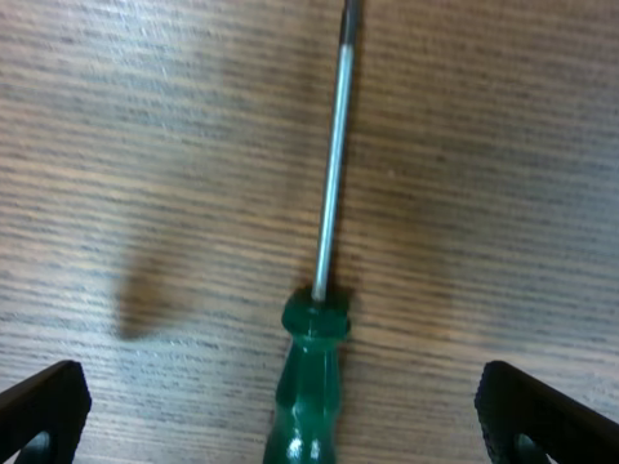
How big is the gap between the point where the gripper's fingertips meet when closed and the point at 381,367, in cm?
3.2

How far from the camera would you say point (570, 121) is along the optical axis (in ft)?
0.306

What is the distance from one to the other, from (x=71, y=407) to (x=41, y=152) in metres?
0.058

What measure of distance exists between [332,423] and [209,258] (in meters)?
0.050

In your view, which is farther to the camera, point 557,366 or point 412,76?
point 557,366

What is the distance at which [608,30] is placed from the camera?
0.088m

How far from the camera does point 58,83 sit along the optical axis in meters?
0.089

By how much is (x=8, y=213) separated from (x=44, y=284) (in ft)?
0.065

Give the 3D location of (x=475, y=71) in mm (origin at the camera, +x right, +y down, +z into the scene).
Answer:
(35, -34, 90)

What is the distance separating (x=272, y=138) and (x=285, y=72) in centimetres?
1.4

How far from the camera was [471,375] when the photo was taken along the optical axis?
0.115m

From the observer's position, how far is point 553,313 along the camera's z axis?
109 millimetres

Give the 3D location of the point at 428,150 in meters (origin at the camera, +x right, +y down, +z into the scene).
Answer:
(0.026, -0.018, 0.095)

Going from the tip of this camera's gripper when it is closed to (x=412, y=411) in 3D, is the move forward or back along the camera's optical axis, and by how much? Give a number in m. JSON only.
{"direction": "forward", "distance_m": 0.024}

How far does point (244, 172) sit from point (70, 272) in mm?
52

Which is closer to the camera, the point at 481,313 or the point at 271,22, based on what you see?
the point at 271,22

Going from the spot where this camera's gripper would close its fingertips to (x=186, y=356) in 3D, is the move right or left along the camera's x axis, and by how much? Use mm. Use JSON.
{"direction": "left", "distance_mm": 27}

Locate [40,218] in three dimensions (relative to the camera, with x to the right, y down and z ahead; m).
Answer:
(-0.066, -0.003, 0.099)

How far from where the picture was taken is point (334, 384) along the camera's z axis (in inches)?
3.94

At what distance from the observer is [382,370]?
0.374 feet

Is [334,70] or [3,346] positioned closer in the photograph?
[334,70]

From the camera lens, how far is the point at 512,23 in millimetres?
87

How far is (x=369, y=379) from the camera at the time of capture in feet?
0.377

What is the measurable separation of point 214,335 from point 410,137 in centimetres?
7.0

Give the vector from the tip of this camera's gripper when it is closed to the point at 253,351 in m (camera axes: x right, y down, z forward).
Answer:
(-0.009, -0.002, 0.017)
